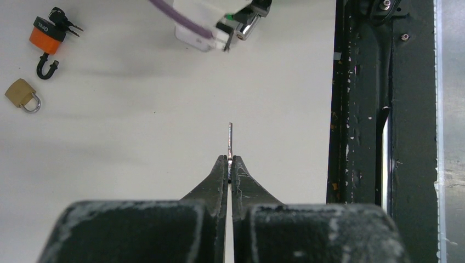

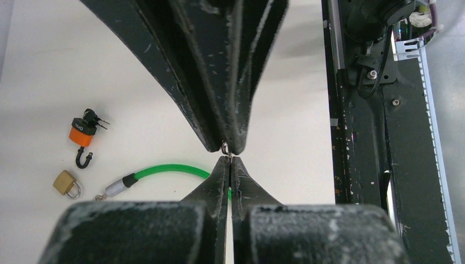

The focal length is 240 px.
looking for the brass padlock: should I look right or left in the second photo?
left
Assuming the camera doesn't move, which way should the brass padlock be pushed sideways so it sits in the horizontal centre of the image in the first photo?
right
